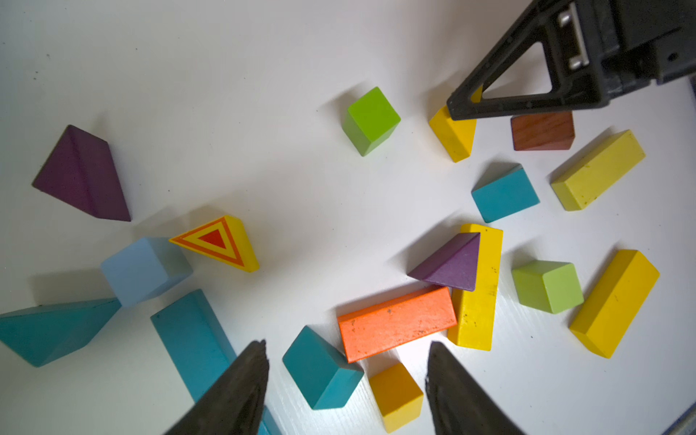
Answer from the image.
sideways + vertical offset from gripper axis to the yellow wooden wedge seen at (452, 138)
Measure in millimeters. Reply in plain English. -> The in-plane displacement from the gripper axis to the yellow wooden wedge seen at (452, 138) amounts to 86 millimetres to the right and 52 millimetres up.
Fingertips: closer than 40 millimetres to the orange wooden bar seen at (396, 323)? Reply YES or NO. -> NO
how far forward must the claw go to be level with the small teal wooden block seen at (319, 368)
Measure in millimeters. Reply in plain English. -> The approach-axis offset between the TCP and the small teal wooden block seen at (319, 368) is 41 millimetres.
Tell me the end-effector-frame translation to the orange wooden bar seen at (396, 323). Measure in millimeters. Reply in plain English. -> In the gripper frame, the offset from the fingertips to the orange wooden bar seen at (396, 323) is 36 millimetres to the right, 60 millimetres down and 66 millimetres forward.
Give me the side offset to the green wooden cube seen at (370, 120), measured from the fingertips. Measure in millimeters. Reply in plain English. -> The arm's lateral step to align the jaws with the green wooden cube seen at (370, 120) is 17 millimetres to the right.
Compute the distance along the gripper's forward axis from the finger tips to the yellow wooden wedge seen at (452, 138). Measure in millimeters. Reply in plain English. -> The along-axis distance from the fingertips to the yellow wooden wedge seen at (452, 138) works out to 143 millimetres.
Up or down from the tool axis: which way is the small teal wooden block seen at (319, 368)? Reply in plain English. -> In the gripper's own frame, pointing straight at the small teal wooden block seen at (319, 368) requires the gripper to move down.
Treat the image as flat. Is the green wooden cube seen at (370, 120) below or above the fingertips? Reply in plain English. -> In the image, the green wooden cube seen at (370, 120) is above the fingertips.
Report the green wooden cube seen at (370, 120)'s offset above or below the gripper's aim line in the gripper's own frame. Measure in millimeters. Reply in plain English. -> In the gripper frame, the vertical correction needed to align with the green wooden cube seen at (370, 120) is 67 millimetres up.
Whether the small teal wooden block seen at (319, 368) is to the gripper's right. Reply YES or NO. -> NO
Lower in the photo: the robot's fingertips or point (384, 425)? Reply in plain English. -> Point (384, 425) is lower in the photo.
